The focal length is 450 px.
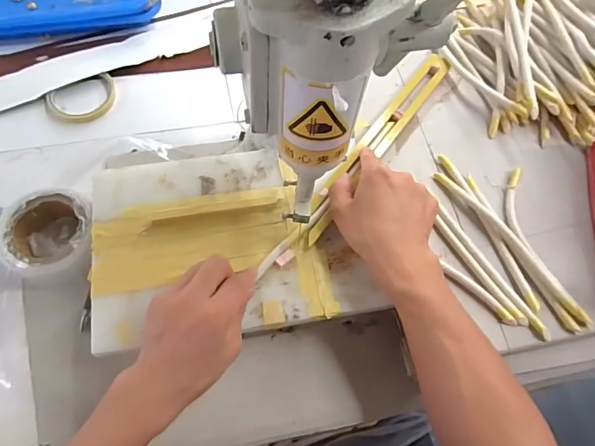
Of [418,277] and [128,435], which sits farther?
[418,277]

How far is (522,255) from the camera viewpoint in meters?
0.461

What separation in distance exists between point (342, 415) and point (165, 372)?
0.197m

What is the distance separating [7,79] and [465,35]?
0.597 m

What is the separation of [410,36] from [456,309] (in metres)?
0.230

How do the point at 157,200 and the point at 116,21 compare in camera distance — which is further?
the point at 116,21

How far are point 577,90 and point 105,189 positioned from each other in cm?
53.9

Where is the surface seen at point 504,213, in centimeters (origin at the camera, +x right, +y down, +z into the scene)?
(22.4, -1.1, 48.9)

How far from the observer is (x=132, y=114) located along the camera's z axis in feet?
1.988

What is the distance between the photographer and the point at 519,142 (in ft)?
1.755

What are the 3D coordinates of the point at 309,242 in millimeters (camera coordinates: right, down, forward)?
(12, 20, 455)

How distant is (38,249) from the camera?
1.612ft

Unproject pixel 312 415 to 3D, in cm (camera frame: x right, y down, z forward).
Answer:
(1.5, 19.4, 44.9)

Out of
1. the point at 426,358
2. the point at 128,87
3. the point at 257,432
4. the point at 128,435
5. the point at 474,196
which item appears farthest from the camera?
the point at 128,87

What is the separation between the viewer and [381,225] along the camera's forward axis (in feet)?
1.331

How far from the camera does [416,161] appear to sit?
51.3cm

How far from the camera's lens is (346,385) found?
1.520 feet

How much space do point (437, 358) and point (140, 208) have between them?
326mm

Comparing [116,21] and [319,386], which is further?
[116,21]

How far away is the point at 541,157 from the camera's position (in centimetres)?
52.4

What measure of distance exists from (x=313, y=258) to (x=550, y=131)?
32.7 cm

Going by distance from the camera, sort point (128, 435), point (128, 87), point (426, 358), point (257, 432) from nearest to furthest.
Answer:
point (128, 435)
point (426, 358)
point (257, 432)
point (128, 87)

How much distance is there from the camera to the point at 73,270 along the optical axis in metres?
0.457
